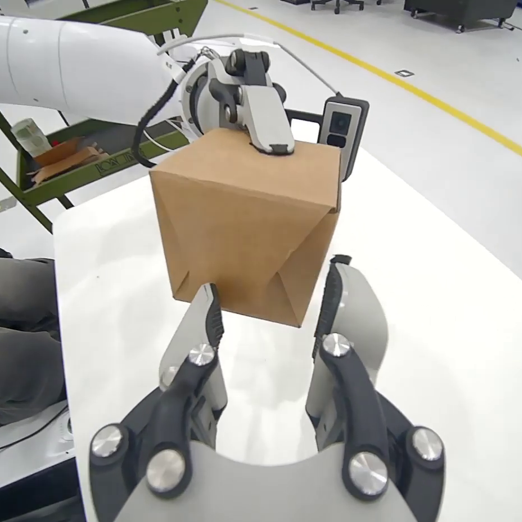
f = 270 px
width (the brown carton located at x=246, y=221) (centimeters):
8
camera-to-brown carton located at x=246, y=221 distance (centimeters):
12
